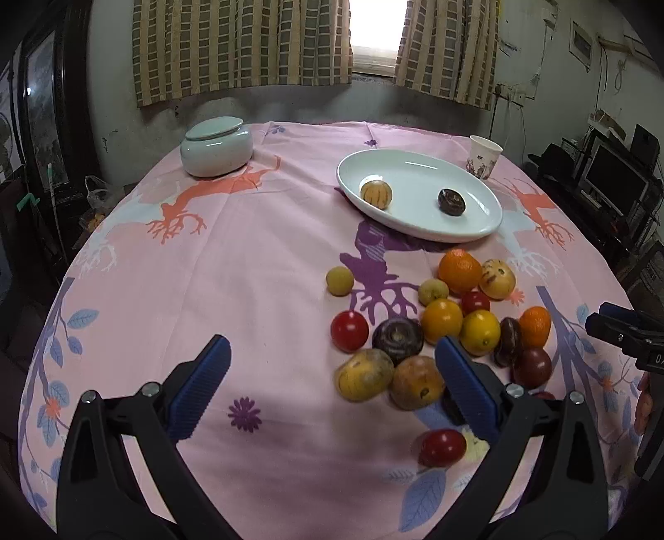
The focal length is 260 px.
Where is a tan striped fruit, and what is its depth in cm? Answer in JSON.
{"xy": [375, 192], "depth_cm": 30.9}
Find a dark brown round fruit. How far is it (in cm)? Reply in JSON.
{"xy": [452, 202], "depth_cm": 32.5}
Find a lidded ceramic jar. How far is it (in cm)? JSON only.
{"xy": [216, 146], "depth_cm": 35.8}
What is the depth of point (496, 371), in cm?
18.1
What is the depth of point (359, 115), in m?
0.968
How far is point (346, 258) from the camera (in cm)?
26.8
